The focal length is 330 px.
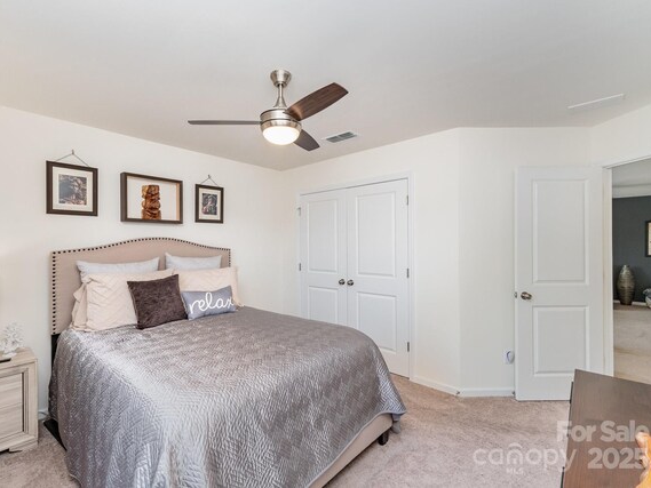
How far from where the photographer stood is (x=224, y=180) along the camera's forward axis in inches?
151

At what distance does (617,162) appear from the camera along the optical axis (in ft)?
9.40

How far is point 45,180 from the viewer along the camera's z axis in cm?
253

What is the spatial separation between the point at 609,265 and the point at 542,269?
1.99 feet

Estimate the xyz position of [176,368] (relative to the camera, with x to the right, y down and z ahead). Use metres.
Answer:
(-0.74, 0.62, 1.60)

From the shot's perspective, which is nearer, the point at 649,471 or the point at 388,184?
the point at 649,471

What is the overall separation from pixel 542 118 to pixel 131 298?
3574 millimetres

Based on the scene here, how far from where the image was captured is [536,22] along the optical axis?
5.30 feet

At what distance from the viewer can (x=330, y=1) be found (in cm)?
143

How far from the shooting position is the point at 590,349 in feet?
9.73

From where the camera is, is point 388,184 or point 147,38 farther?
point 388,184

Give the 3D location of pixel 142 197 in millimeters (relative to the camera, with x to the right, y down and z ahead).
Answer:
(-1757, -448, 3084)

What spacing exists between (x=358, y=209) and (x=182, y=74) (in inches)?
88.7

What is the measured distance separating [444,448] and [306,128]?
262 cm

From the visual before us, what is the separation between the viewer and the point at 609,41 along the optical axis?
70.0 inches

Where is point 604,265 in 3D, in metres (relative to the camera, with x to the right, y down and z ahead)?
(2.42, 0.19, 3.02)

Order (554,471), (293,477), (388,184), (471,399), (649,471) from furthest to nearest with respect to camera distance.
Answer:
(388,184) > (471,399) > (554,471) > (293,477) > (649,471)

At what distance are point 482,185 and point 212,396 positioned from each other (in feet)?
9.10

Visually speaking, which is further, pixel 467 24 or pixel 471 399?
pixel 471 399

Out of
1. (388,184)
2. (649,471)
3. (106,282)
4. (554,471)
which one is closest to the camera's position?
(649,471)

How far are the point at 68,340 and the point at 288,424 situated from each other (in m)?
1.75

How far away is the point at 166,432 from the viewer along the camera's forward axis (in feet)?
3.94

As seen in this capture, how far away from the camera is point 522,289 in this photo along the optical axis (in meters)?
2.97
